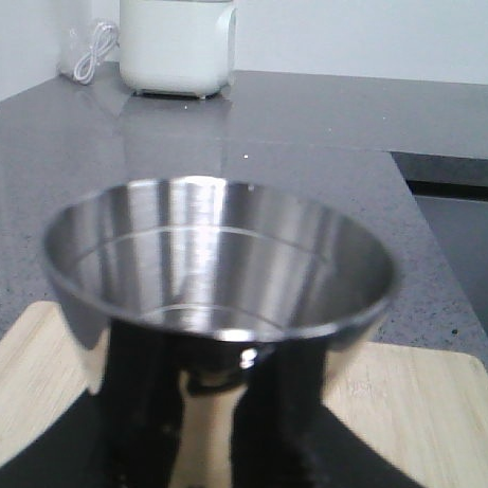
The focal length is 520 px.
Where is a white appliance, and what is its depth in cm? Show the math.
Location: (177, 42)
Endpoints: (120, 49), (233, 49)
Size in pixels = 233 - 120 = 113 px
Actual size ≈ 19.9 cm
Depth = focal length × actual size / size in pixels = 520 × 19.9 / 113 = 91.6 cm
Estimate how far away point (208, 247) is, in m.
0.128
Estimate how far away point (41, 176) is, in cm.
58.1
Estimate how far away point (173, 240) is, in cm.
12.5
